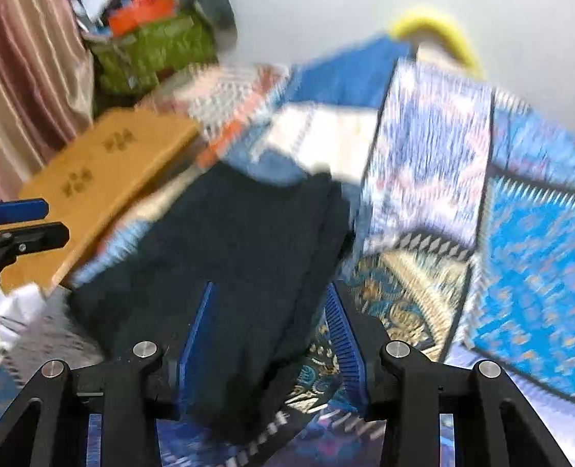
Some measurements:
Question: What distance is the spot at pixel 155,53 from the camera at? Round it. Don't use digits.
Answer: One hundred nine centimetres

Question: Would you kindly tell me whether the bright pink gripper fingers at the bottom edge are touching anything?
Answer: The gripper fingers are black, not pink.

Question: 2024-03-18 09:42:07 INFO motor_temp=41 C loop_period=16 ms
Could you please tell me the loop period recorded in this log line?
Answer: The recorded loop period is 16 ms.

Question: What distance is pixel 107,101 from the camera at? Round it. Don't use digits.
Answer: One hundred thirty-eight centimetres

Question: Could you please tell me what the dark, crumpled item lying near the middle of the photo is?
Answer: It looks like a piece of dark cloth.

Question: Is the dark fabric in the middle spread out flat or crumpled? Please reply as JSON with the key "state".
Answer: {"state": "crumpled"}

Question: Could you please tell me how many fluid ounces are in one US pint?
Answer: 16 US fluid ounces

